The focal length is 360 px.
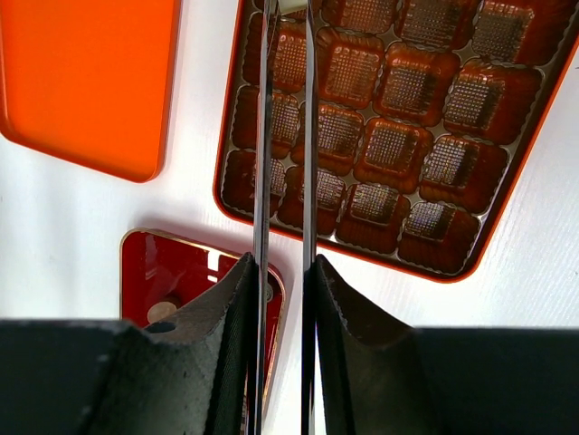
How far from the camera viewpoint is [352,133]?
0.859 feet

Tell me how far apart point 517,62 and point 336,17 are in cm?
11.5

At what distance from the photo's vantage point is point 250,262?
129 millimetres

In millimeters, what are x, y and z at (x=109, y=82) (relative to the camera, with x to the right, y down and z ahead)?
(-156, -116, 303)

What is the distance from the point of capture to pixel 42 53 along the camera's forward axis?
1.021 feet

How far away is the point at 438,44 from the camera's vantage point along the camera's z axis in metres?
0.225

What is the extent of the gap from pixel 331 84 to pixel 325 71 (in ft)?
0.034

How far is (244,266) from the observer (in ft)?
0.402

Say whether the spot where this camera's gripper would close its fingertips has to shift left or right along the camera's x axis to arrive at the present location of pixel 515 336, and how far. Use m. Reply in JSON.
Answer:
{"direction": "right", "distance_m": 0.024}

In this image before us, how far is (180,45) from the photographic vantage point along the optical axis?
0.280 meters

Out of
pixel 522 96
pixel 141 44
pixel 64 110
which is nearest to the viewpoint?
pixel 522 96

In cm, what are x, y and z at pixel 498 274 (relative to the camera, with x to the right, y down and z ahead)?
(15.9, 4.4, 26.9)

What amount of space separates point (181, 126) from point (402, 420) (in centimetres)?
29.7

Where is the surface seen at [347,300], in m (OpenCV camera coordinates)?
(0.015, 0.022, 0.094)

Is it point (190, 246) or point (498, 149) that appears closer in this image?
point (498, 149)

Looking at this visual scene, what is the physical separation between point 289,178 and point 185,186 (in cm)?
12.0

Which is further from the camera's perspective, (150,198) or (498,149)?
(150,198)

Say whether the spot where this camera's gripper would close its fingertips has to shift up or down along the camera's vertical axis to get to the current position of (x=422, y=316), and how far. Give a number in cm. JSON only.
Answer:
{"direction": "down", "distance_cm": 6.5}

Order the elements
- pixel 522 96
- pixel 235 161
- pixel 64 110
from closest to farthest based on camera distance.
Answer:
pixel 522 96
pixel 235 161
pixel 64 110

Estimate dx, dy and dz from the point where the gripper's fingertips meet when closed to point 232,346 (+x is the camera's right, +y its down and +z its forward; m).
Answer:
(-0.010, 0.011, -0.071)

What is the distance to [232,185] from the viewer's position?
0.252m

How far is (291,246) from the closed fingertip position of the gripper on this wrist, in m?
0.159

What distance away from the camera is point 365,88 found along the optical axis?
0.820ft

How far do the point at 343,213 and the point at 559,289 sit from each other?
0.170m

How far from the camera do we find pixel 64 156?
0.338m

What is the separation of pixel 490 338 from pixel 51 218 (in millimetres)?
435
